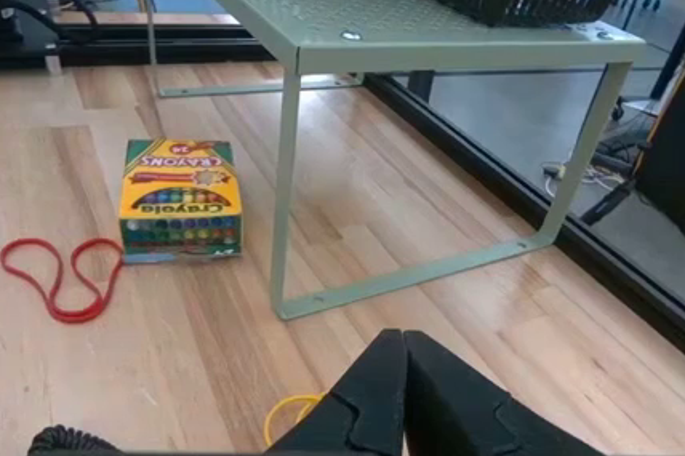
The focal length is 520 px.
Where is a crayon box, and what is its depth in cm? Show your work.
Pixel: (181, 202)
Endpoints: (120, 200), (240, 200)
Size in the image = 240 − 120 = 120 px
True size ≈ 7.2 cm
Depth = focal length × true size ÷ size in the image = 520 × 7.2 ÷ 120 = 31.2 cm
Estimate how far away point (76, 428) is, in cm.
22.9
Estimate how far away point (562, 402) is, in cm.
28.3
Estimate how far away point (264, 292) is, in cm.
31.5
